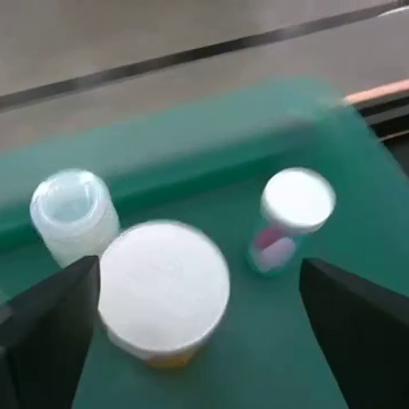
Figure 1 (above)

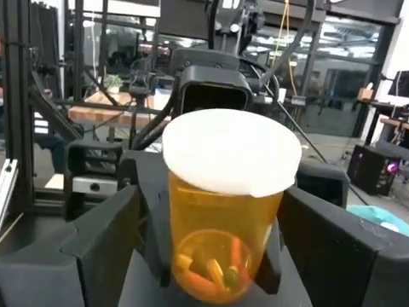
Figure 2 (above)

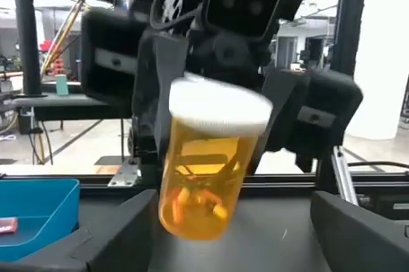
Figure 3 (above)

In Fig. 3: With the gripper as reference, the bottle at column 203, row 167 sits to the left.
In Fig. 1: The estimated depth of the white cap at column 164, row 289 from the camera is 4.9 in.
